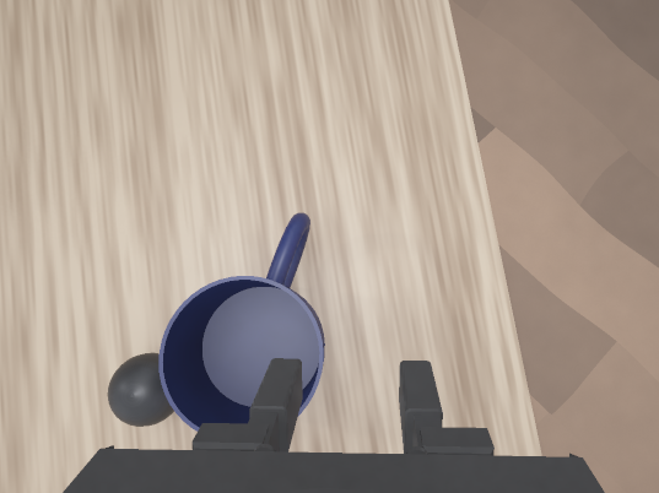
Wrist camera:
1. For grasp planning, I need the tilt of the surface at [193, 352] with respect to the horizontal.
88 deg
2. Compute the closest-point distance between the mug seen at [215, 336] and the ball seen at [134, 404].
0.2 inches
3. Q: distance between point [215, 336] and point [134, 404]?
2.3 inches
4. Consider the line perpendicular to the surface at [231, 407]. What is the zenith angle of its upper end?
88 deg
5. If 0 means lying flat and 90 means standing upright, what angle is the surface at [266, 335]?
0 deg
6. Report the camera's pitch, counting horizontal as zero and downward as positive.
83 deg
